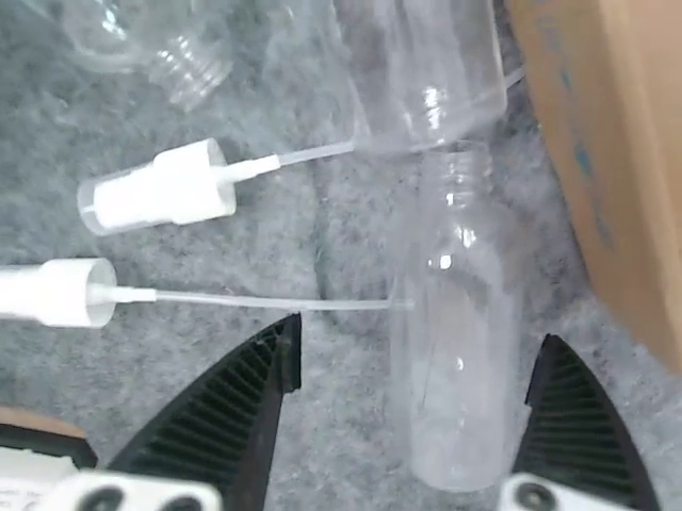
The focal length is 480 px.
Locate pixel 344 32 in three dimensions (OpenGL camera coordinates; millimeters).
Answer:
(-2, 65, -139)

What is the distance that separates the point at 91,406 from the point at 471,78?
7.34 inches

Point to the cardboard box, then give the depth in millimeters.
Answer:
(607,139), 109 millimeters

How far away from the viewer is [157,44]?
0.139m

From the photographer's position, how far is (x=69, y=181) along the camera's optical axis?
15.5cm

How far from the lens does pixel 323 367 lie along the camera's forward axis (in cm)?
18.6

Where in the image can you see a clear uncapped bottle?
(453, 351)

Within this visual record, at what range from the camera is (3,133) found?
0.489 feet

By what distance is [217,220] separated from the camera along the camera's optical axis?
0.161 meters

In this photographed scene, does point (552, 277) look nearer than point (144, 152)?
No

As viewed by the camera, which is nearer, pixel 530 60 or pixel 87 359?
pixel 530 60

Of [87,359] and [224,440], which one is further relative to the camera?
[87,359]

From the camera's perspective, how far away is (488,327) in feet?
0.531

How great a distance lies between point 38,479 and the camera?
0.190 m

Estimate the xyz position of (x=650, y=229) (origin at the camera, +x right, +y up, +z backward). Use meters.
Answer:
(0.067, 0.006, -0.108)

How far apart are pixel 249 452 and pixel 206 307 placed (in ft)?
0.302

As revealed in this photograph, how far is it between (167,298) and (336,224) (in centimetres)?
6.7

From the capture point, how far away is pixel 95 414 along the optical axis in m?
0.194

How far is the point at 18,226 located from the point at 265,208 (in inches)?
3.28
